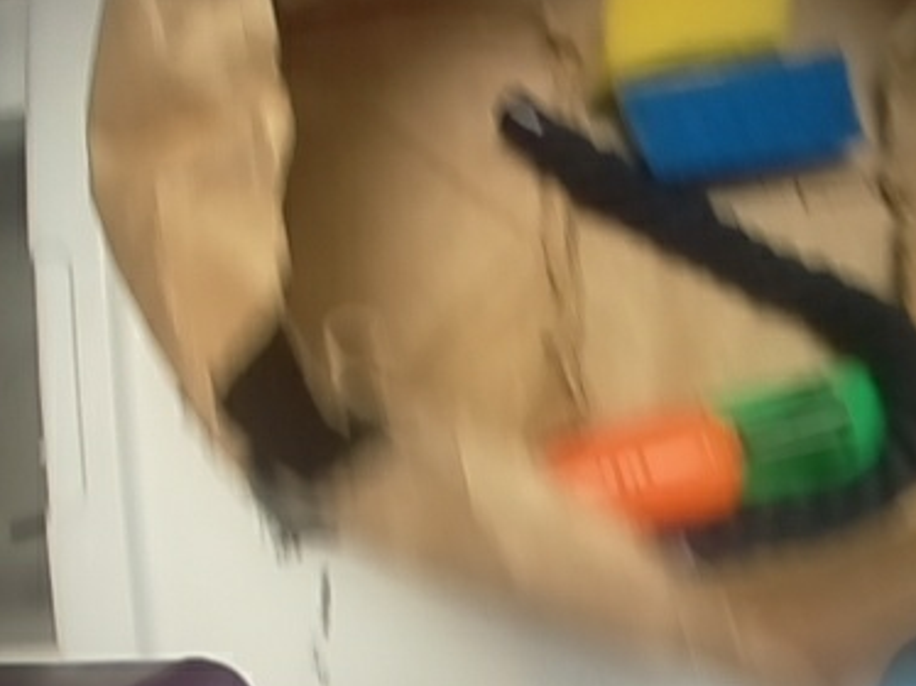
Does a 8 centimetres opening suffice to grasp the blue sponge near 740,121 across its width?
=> yes
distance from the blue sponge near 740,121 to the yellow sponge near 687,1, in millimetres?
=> 38 millimetres
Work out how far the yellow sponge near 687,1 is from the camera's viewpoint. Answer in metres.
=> 0.226 metres
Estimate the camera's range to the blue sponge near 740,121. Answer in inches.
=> 9.0 inches
